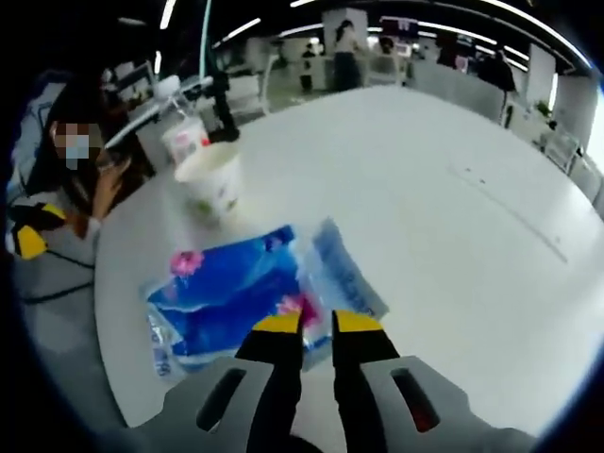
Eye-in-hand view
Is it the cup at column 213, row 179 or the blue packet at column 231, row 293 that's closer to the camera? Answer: blue packet
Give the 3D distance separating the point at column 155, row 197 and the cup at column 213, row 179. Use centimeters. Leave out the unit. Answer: 24.3
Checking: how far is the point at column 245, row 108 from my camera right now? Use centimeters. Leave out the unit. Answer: 135.0
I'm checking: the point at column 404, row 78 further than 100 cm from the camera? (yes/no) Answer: yes
